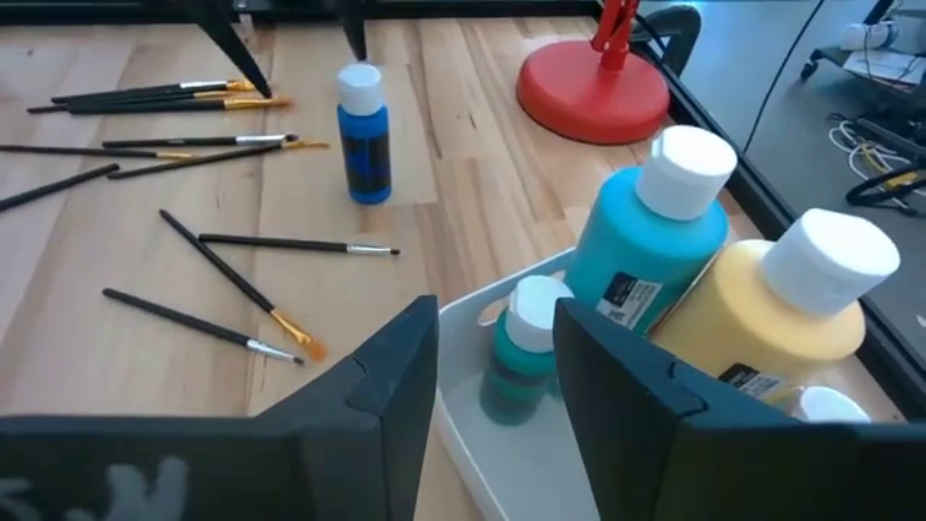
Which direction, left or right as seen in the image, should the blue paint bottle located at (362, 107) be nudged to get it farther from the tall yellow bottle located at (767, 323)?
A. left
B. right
A. left
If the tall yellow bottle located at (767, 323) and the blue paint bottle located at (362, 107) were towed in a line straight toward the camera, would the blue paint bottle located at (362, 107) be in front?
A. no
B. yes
A. no
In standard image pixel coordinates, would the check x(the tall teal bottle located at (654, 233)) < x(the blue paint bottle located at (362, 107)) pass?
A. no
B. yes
A. no
